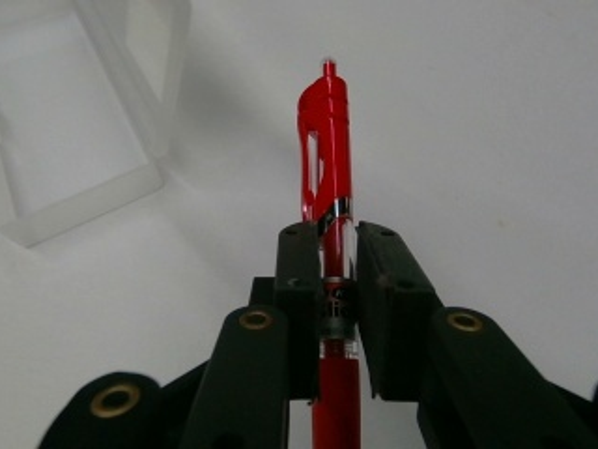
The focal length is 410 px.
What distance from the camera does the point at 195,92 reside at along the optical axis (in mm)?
228

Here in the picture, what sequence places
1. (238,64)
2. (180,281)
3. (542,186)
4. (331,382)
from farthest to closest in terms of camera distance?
(238,64) → (542,186) → (180,281) → (331,382)

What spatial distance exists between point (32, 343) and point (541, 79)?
284mm

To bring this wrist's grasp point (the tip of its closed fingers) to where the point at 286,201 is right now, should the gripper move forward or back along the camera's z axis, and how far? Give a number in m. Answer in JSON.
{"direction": "forward", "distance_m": 0.080}

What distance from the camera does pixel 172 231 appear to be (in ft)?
0.61

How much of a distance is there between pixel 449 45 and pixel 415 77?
0.04 meters

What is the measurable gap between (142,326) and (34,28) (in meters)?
0.22

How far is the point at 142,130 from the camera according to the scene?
206 mm

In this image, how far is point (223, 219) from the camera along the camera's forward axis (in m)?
0.19

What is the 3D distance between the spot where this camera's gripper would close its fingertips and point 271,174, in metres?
0.09

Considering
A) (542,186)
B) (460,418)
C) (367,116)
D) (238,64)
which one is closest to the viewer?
(460,418)

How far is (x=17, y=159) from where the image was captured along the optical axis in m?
0.21

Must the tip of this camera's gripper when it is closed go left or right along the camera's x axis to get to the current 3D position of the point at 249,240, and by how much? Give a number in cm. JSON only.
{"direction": "left", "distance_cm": 3.0}

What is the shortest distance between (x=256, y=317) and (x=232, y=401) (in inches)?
0.75

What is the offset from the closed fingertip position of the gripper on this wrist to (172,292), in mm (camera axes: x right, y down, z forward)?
(-61, 22, 58)

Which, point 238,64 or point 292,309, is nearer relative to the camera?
point 292,309

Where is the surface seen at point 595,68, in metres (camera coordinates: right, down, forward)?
(0.170, -0.090, 0.233)

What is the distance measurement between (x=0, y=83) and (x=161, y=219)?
0.474ft

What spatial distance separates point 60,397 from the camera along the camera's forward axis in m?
0.15

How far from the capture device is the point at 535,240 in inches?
7.10

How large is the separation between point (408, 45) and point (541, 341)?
17.7 centimetres

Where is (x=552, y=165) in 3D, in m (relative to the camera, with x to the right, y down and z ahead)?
(0.124, -0.029, 0.200)

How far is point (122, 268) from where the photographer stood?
0.578 ft

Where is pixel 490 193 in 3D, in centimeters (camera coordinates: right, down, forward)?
(9.0, -1.5, 19.2)

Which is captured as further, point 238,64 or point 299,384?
point 238,64

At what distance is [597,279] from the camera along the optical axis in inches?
6.73

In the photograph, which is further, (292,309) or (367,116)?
(367,116)
